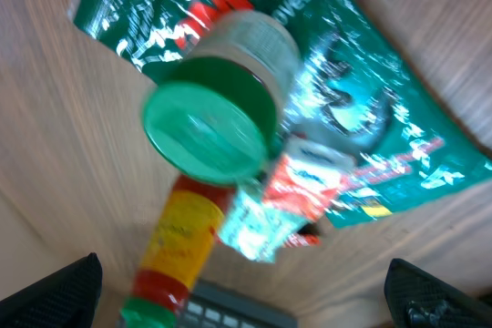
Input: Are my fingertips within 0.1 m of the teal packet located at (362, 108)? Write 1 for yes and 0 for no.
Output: 0
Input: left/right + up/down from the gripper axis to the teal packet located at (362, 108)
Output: Move 7.7 cm right and 2.3 cm up.
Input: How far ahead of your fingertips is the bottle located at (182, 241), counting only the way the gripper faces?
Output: The bottle located at (182, 241): 11.9 cm.
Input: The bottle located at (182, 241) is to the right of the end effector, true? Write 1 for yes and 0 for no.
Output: 0
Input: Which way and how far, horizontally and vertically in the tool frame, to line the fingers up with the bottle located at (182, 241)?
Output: It's 5.0 cm left and 8.7 cm down in the gripper's frame.
